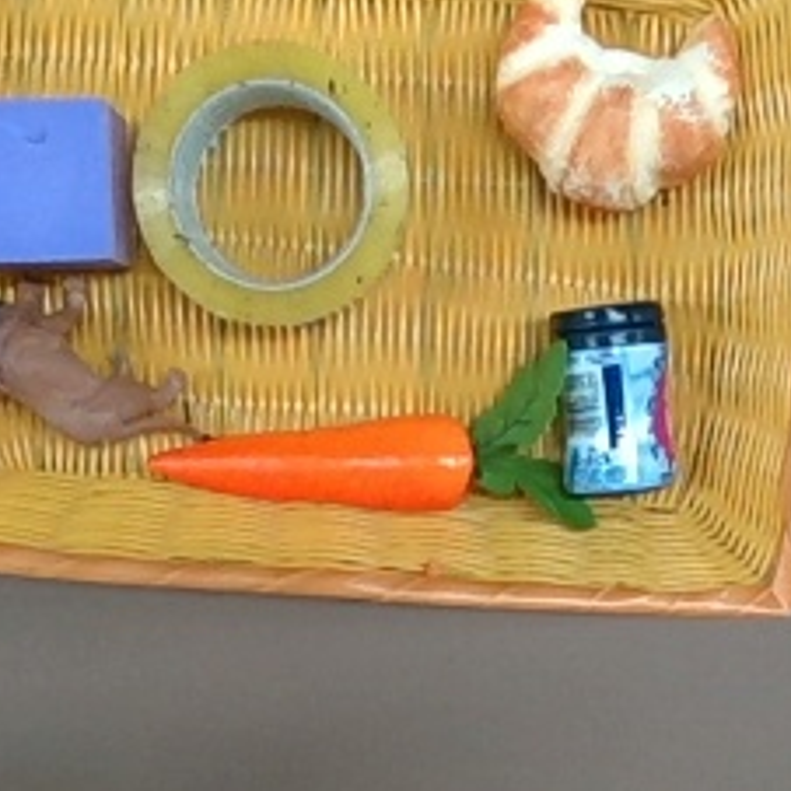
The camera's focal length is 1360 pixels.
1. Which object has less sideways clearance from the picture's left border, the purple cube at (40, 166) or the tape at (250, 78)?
The purple cube
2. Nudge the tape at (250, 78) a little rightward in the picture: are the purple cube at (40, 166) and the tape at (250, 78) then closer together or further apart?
Further apart
